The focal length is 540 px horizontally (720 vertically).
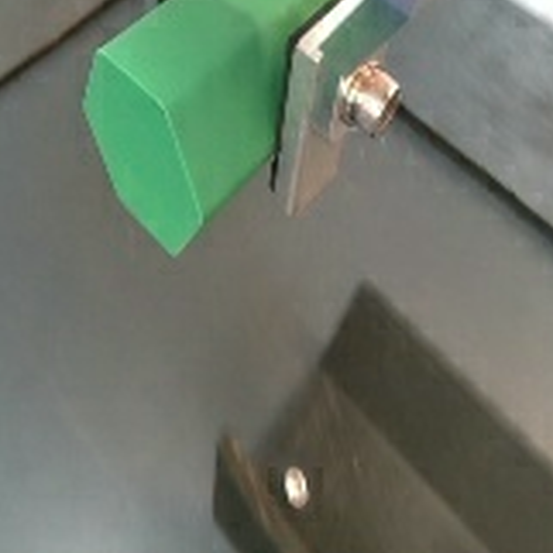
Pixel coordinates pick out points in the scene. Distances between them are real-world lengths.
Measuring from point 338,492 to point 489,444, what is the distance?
67 mm

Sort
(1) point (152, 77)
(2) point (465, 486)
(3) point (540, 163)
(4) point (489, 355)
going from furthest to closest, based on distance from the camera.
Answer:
(3) point (540, 163) > (4) point (489, 355) > (2) point (465, 486) > (1) point (152, 77)

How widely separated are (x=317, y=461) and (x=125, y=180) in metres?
0.165

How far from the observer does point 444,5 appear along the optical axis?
0.348 metres

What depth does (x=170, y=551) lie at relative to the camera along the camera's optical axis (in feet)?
0.795

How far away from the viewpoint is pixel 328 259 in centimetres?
31.7

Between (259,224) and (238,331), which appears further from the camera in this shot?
(259,224)

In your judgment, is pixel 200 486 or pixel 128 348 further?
pixel 128 348

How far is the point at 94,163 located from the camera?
324 millimetres

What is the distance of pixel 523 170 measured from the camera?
0.337 meters

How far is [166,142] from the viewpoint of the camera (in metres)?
0.110

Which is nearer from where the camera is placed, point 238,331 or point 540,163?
point 238,331

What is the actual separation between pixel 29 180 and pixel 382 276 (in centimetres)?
21.6

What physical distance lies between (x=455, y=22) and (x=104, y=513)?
0.295 meters

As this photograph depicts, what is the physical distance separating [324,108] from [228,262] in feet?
0.639

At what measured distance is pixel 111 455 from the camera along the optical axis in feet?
0.836

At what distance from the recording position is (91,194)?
0.314m

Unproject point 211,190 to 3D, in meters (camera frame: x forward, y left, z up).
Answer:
(0.117, 0.014, 0.014)

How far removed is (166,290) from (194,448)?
0.225ft

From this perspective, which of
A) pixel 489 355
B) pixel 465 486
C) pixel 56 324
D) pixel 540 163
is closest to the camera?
pixel 465 486

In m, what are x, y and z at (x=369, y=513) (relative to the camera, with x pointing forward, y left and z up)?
(0.254, -0.040, -0.079)

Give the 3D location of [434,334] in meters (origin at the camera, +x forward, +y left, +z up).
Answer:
(0.306, -0.084, -0.023)

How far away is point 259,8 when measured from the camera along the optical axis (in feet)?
0.405
